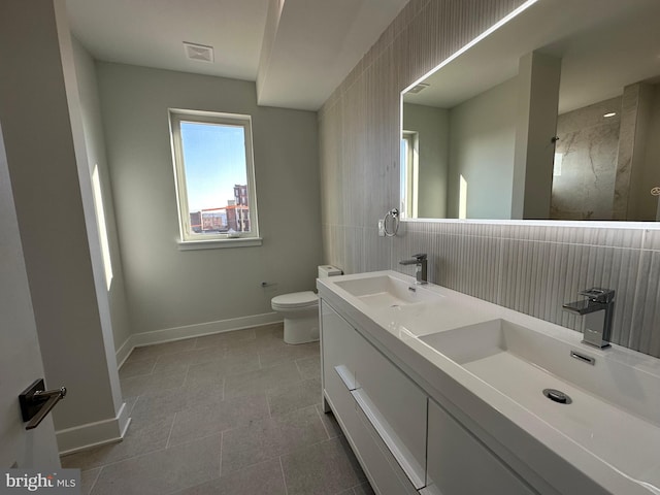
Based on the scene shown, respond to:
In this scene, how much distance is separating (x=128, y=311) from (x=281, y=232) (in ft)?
5.40

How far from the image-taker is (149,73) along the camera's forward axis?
2.34 metres

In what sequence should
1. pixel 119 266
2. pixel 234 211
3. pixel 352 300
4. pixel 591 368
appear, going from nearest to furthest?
pixel 591 368 < pixel 352 300 < pixel 119 266 < pixel 234 211

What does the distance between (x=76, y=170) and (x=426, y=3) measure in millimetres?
1875

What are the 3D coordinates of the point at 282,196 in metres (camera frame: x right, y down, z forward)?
(-0.53, -0.57, 2.90)

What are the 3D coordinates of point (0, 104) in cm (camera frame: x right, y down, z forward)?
(-147, -64, 116)

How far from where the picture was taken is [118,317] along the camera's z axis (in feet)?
7.51

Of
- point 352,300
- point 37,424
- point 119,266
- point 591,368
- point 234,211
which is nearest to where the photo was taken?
point 37,424

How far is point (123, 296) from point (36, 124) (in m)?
1.67

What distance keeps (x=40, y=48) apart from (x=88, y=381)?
1.65 meters

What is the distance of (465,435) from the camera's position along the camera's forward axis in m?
0.58

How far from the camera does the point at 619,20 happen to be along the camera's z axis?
698mm

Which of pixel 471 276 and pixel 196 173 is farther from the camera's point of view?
pixel 196 173

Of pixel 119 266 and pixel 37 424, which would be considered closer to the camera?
pixel 37 424

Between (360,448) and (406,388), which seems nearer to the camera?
(406,388)

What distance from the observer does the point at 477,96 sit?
3.66 feet

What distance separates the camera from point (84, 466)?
133cm

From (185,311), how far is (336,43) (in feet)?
8.85

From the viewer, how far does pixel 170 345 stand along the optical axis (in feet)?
8.41

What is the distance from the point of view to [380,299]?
148cm

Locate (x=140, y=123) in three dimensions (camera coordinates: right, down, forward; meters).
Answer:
(-1.70, -1.12, 2.35)

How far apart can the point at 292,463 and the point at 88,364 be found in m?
1.20

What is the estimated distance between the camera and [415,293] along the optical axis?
1.33 metres
